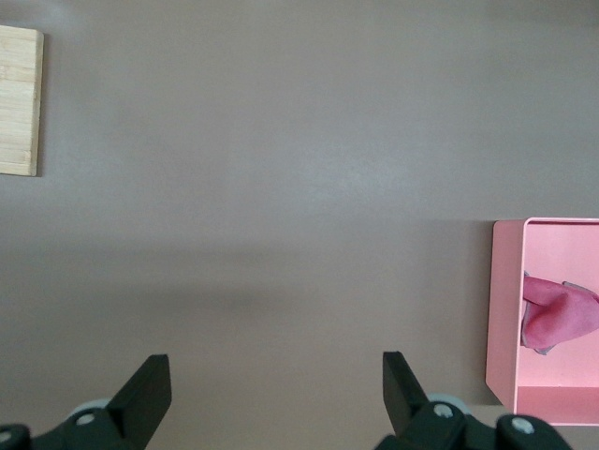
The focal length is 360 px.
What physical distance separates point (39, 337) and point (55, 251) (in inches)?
6.15

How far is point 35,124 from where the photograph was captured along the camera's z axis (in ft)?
1.987

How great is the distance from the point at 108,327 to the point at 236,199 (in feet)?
1.061

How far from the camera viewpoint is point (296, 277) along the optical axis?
0.637m

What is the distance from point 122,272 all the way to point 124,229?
76mm

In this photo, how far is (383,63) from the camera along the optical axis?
0.617m

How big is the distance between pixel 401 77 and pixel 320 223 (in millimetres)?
287

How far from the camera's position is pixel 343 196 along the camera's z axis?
63.0 centimetres

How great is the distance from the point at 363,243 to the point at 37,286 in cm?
57.8

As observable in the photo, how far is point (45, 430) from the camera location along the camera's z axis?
0.647 meters

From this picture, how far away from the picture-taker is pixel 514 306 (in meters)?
0.557

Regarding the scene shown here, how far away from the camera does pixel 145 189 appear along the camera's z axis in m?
0.625

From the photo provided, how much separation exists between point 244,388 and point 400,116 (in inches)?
21.73

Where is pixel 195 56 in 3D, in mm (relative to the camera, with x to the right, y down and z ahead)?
(-182, -289, 613)

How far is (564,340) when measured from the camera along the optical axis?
23.63 inches

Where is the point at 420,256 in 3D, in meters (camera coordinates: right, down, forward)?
(0.210, 0.053, 0.638)

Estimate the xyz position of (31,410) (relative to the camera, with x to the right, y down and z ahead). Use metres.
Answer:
(-0.485, 0.329, 0.645)

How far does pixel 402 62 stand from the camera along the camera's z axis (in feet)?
2.026
